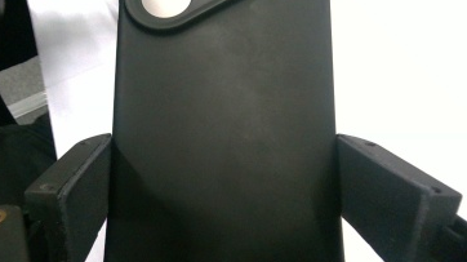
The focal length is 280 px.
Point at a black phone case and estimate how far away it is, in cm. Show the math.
Location: (225, 199)
Edges: (114, 136), (334, 136)
Size in the image = 334 - 114 = 220 px
Real size ~ 6.6 cm
Distance = focal length * real size / size in the image = 280 * 6.6 / 220 = 8.4 cm
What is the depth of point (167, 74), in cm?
8.8
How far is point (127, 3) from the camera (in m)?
0.091
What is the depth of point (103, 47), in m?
0.342
